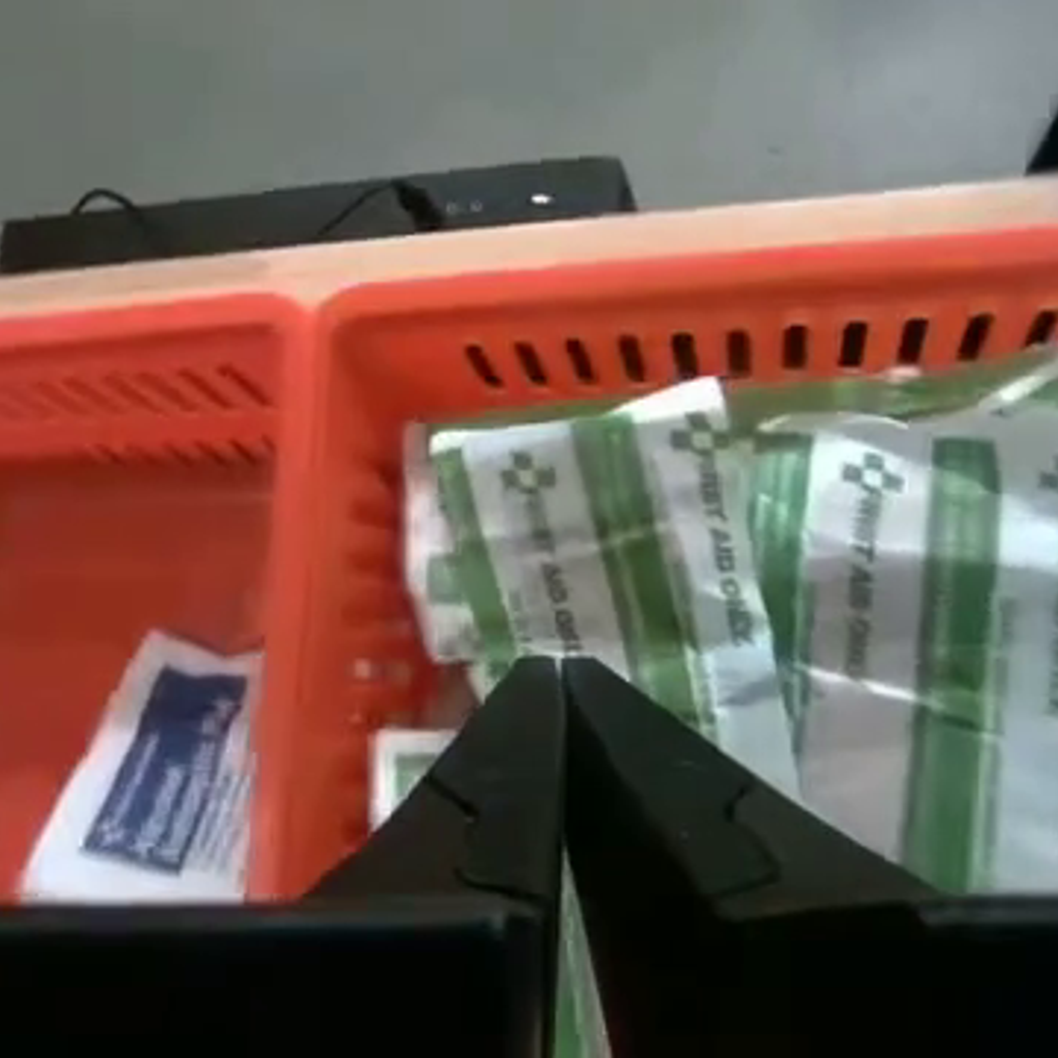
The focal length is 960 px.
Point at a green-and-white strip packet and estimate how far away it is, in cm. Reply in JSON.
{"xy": [595, 501], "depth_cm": 11.4}
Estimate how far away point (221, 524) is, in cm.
18.3
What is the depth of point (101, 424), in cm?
16.5
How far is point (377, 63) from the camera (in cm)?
115.7
